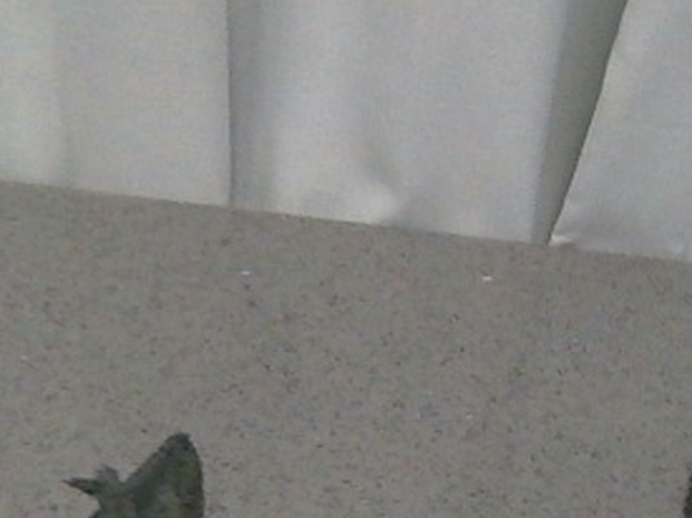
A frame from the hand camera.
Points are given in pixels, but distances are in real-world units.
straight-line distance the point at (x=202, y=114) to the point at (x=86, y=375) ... 0.18 metres
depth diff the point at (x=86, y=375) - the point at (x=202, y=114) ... -0.10 metres
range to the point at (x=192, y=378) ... 0.49 metres
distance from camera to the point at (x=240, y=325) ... 0.52 metres
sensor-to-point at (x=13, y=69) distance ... 0.58 metres
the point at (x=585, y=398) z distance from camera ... 0.50 metres
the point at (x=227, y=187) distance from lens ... 0.61 metres
